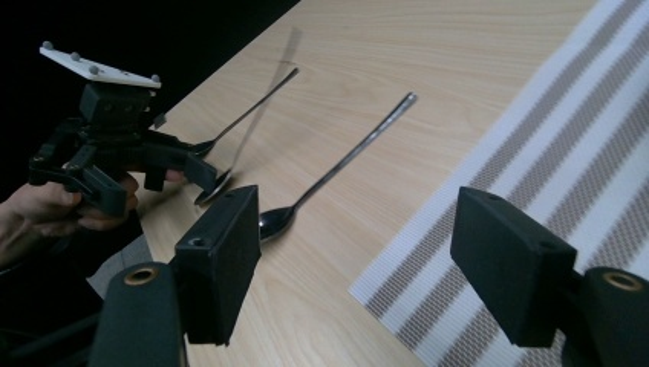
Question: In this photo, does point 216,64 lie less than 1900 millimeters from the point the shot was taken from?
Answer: yes

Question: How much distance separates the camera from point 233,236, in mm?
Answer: about 79 millimeters

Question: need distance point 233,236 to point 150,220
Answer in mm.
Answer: about 311 millimeters

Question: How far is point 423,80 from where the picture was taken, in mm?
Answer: about 282 millimeters

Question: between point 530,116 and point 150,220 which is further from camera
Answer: point 150,220

